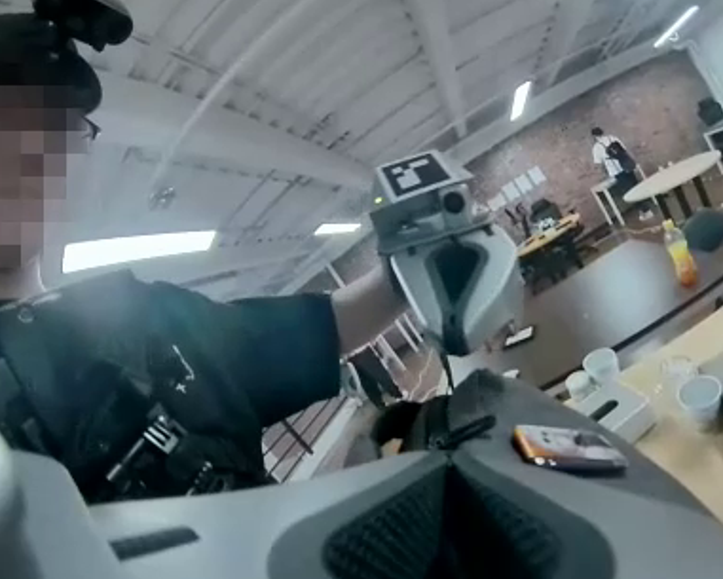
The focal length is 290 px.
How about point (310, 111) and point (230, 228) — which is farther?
point (230, 228)

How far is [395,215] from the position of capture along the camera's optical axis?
232mm

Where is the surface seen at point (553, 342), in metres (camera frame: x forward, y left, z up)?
(0.864, -0.681, -0.196)

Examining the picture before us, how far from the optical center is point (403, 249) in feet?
0.74

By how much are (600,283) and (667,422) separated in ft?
2.88

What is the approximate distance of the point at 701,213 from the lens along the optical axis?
0.69m

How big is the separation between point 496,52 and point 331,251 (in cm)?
393.4

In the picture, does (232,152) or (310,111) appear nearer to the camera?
(232,152)

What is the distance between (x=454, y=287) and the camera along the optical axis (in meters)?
0.21

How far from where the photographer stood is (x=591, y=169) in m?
3.40

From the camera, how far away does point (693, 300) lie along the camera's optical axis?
46.8cm

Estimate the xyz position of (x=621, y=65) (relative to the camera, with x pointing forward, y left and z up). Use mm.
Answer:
(2761, -3966, 3952)

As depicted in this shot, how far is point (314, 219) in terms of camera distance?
15.534 feet

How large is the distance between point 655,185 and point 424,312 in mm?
2901

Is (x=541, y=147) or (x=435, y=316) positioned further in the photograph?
(x=541, y=147)

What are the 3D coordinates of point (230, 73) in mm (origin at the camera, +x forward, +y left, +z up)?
(1319, 745, 1098)

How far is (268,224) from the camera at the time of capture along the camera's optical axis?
4.11m

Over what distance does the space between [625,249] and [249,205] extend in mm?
3664

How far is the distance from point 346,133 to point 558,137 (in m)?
3.35

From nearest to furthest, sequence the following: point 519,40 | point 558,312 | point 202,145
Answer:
point 558,312
point 202,145
point 519,40

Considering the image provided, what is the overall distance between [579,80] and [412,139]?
305.9 centimetres

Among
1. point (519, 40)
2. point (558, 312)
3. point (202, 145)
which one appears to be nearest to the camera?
point (558, 312)

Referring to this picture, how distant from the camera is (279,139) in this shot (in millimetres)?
2529
